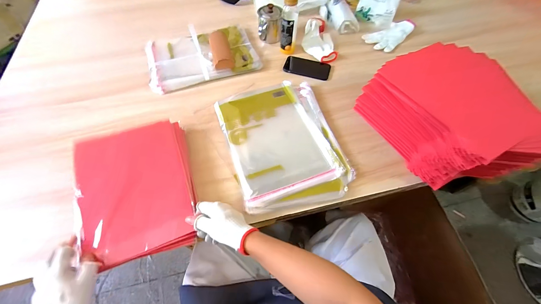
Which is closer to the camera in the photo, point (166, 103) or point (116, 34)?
point (166, 103)

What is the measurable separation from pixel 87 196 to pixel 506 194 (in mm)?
1951

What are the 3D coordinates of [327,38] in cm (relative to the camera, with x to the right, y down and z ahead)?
(20.8, -41.2, 82.4)

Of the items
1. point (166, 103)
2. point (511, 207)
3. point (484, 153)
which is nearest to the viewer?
point (484, 153)

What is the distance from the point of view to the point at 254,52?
75.7 cm

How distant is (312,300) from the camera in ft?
1.150

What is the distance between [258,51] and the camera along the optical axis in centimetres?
81.9

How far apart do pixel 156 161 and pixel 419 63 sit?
2.170 feet

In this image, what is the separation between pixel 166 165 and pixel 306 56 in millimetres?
584

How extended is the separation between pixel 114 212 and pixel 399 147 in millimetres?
671

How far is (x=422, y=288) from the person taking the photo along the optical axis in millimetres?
1040

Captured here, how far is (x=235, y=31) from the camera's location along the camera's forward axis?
2.581ft

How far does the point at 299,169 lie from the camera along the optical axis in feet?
1.839

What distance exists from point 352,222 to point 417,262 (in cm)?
71.0

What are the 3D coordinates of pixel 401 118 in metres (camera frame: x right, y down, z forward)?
(0.324, -0.083, 0.562)

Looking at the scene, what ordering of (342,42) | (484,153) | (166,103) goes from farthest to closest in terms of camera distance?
(342,42)
(166,103)
(484,153)

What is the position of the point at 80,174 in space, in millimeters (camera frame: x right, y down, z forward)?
(-398, 48, 477)

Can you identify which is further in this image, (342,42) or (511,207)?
(511,207)

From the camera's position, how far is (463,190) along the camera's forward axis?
1.399 metres

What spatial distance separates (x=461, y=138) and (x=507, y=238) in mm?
1321

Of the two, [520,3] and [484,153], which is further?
[520,3]

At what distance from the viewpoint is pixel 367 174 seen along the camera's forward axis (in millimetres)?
566

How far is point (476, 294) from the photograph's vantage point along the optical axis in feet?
2.516
